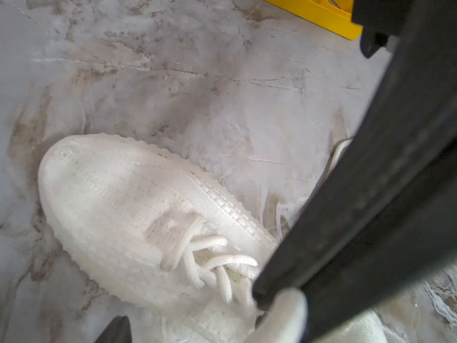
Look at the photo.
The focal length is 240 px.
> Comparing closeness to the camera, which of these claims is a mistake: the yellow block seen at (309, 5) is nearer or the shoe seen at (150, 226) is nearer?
the yellow block is nearer
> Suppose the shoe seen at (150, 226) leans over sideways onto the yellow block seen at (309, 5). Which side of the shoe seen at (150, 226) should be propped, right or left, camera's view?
right
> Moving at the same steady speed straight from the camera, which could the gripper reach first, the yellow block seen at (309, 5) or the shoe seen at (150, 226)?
the shoe
